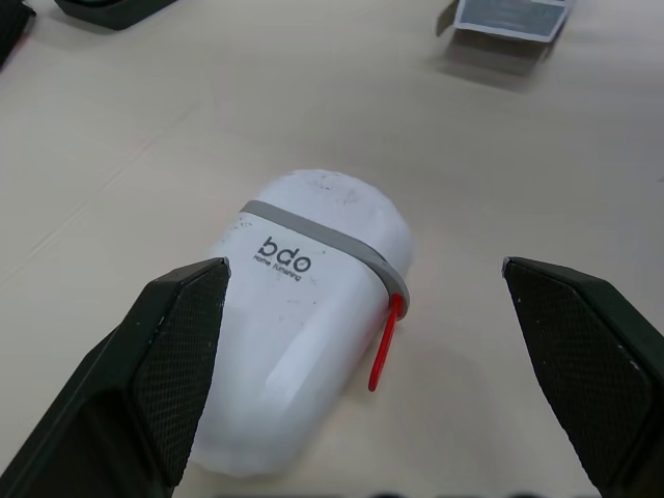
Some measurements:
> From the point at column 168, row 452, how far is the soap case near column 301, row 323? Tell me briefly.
Close to 4.9 cm.
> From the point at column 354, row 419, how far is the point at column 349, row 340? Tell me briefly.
Close to 2.9 cm.
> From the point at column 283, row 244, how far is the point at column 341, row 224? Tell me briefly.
Close to 2.0 cm.
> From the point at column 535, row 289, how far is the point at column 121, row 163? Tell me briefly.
Close to 21.2 cm.
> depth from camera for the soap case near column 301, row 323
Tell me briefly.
That's 10.9 cm.
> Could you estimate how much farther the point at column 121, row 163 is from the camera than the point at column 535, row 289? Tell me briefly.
12.9 cm farther.
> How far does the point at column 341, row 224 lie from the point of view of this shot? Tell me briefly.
It's 13.3 cm away.
